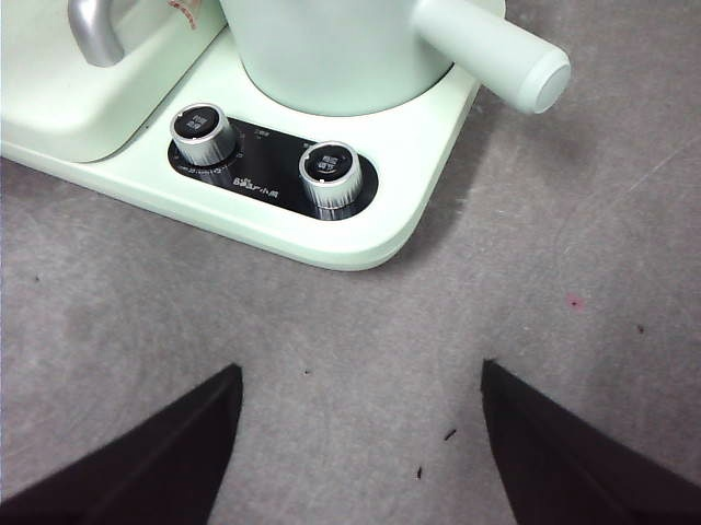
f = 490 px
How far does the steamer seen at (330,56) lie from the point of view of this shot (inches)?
10.7
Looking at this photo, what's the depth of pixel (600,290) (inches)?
11.7
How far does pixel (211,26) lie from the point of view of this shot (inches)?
13.7
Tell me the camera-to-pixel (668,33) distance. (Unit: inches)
15.8
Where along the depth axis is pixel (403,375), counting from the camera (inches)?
11.1
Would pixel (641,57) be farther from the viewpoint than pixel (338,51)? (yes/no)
yes
